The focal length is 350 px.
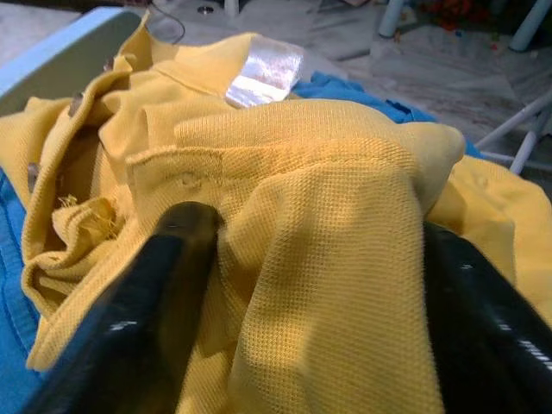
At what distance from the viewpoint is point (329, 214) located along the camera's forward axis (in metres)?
0.07

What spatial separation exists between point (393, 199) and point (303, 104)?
0.04 meters

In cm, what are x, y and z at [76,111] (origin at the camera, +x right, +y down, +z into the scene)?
(-9.1, -4.3, 15.7)

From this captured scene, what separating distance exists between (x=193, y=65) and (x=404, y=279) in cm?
17.0

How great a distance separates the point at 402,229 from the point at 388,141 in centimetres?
2.1

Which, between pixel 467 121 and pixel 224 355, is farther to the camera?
pixel 467 121

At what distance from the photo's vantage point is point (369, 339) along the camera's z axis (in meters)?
0.06

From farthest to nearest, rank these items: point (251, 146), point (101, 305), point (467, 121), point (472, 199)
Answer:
point (467, 121) → point (472, 199) → point (251, 146) → point (101, 305)

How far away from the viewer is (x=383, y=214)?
0.07 m

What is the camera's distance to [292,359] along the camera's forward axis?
0.07m

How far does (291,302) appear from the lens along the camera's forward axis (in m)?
0.07

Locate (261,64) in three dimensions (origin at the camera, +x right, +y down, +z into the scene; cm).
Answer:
(-0.8, -6.8, 16.8)

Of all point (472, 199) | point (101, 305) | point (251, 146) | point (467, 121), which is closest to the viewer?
point (101, 305)

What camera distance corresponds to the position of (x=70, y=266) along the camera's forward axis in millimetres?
118

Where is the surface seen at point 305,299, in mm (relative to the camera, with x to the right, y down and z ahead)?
(6, 20, 73)

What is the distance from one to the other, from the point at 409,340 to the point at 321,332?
0.02m

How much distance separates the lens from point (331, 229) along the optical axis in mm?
73

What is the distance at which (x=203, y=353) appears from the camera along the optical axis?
0.304 feet

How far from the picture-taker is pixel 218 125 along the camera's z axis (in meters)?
0.10

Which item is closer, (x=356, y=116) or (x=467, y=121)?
(x=356, y=116)

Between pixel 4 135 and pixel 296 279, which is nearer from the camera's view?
pixel 296 279
